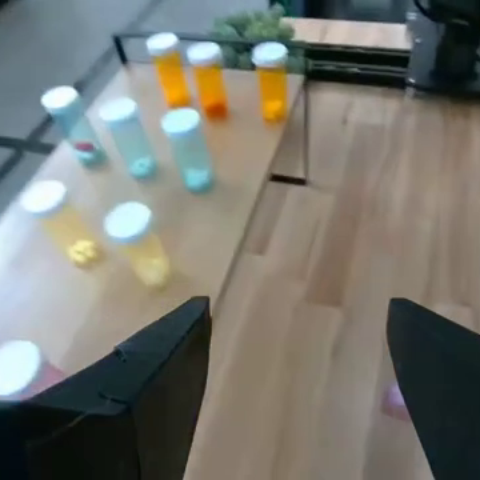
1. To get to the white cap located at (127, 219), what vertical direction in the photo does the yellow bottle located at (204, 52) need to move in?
down
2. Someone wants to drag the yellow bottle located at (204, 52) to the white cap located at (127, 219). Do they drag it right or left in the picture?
left
